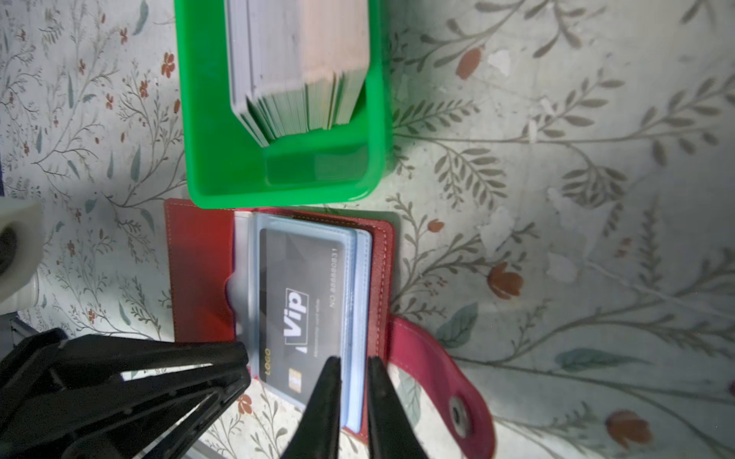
Which horizontal direction in the frame leads the green tray near <320, 166> to the red card holder near <200, 230>?
[A] right
[B] left
B

In screen terms, is the green tray near <320, 166> up or down from the black card near <302, 262>?
[A] down
[B] up
B

